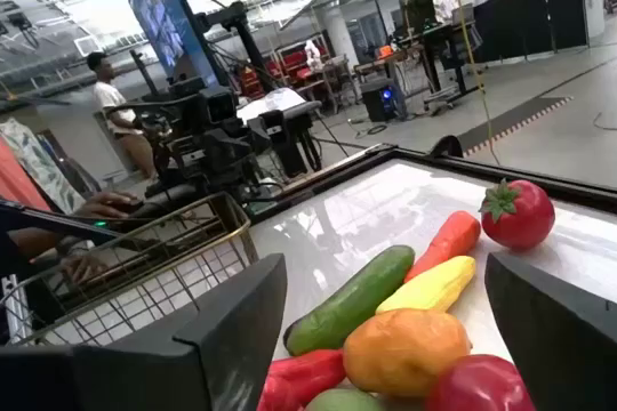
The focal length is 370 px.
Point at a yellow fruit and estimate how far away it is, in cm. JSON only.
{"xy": [407, 344], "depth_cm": 25.2}
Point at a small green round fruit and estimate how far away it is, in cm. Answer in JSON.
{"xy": [349, 395], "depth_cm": 25.7}
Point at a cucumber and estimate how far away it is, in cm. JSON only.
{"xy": [320, 330], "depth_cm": 33.7}
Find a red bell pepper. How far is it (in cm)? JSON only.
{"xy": [313, 371], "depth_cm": 30.1}
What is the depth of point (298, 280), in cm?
49.1
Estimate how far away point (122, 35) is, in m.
4.279
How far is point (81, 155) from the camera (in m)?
4.416
